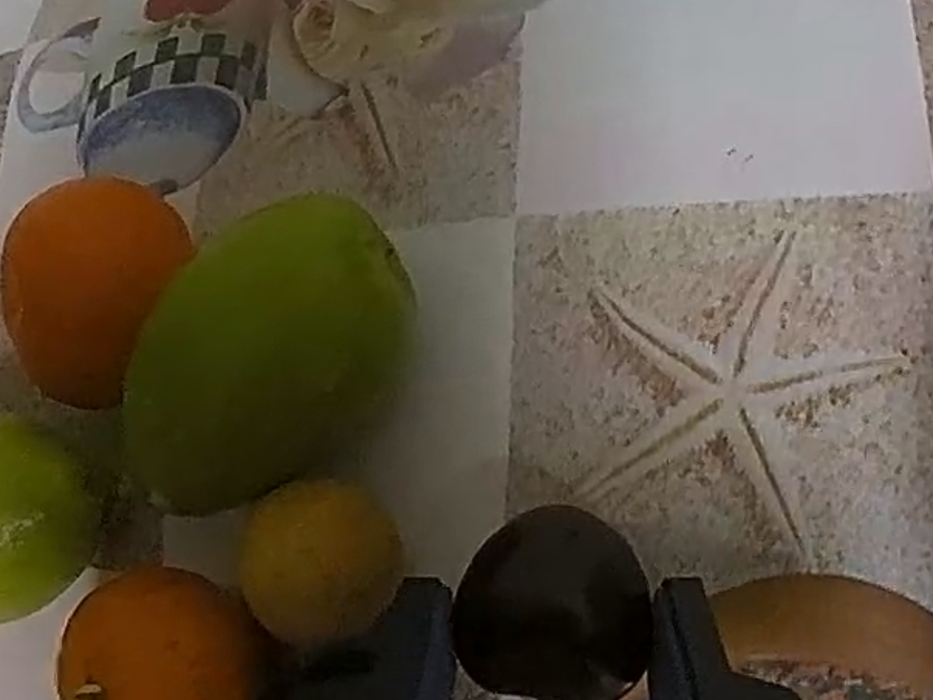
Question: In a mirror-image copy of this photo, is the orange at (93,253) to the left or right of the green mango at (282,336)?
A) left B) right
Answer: B

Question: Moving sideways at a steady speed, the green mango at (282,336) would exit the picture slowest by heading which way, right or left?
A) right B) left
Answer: A

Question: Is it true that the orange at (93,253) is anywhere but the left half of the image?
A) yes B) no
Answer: B

